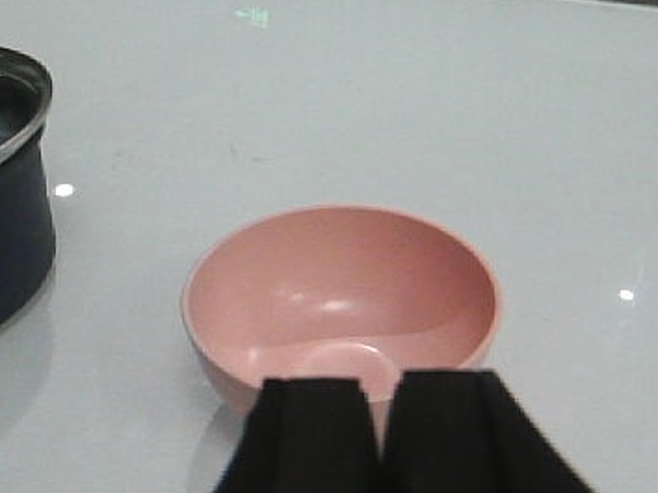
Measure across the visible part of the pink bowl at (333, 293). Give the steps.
Physical span ≈ 13.1 cm
Edge pixels: (183, 310), (499, 310)
Span in pixels = 499 − 183 = 316 px
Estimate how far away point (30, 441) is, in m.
0.390
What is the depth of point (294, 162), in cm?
59.6
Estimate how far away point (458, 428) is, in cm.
9.7
